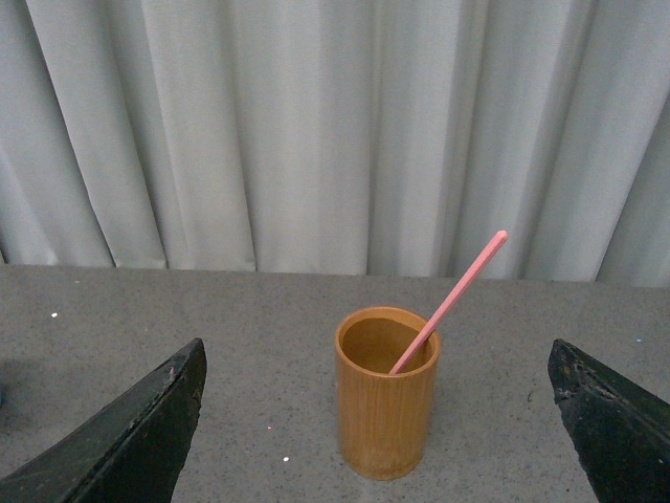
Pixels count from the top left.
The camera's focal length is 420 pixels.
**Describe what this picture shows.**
An orange-brown cup with a pink stick leaning in it stands on a speckled grey surface in front of a pale grey curtain, with two dark gripper fingers at the lower edges.

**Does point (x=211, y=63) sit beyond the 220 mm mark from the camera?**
Yes

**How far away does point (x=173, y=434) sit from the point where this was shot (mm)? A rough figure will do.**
Roughly 83 mm

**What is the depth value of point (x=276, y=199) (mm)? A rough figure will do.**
Roughly 605 mm

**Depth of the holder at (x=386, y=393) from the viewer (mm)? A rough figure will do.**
Roughly 303 mm

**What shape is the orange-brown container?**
It is a cylinder with a round, open top.

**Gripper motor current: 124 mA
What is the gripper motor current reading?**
The gripper motor current is 124 mA.

